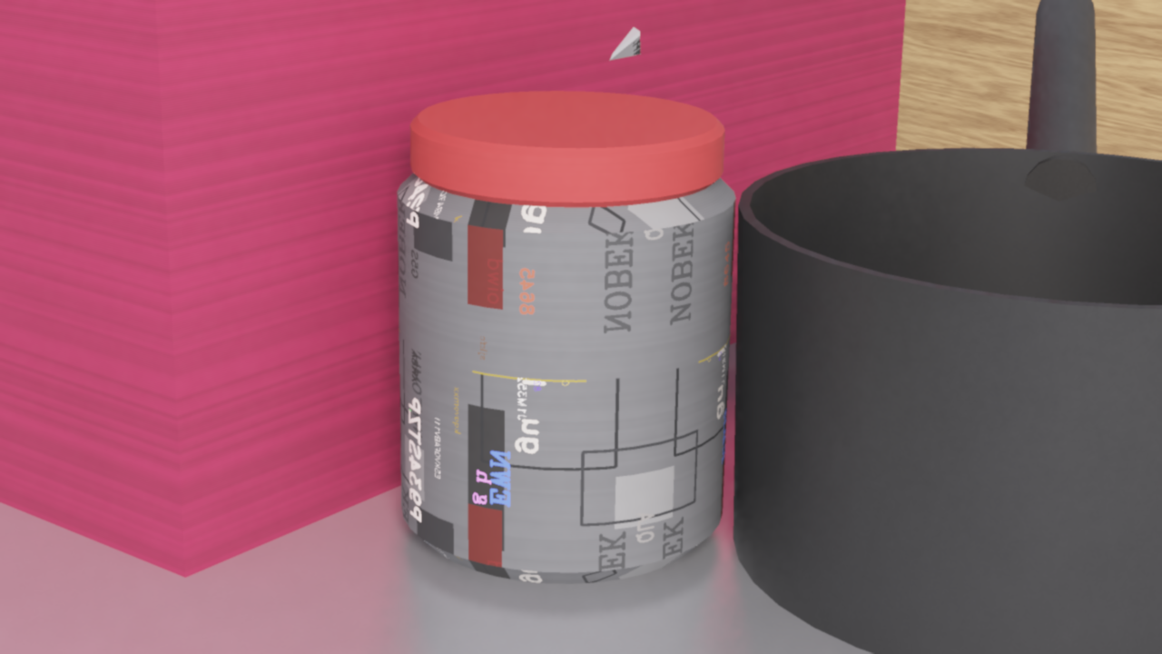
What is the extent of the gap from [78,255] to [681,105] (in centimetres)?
16.5

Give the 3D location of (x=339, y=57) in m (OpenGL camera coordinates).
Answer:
(-0.064, 0.072, -0.492)

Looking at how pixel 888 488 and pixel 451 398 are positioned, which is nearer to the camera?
pixel 888 488

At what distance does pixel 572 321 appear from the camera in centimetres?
45.7

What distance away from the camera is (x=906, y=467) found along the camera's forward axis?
0.430 m

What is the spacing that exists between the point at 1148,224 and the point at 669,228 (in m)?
0.176

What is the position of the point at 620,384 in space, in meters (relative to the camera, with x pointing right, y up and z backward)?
(0.010, -0.014, -0.464)

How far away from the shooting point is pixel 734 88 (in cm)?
65.1

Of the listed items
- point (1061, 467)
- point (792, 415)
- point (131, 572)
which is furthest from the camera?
point (131, 572)

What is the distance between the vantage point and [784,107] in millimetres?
680

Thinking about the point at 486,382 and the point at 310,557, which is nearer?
the point at 486,382

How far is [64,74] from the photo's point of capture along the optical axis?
18.41 inches

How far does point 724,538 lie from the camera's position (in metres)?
0.514

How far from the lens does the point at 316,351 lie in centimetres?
50.7

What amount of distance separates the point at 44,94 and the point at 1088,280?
30.9 cm

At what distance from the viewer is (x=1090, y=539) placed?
16.49 inches

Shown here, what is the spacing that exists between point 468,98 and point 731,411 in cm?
15.9
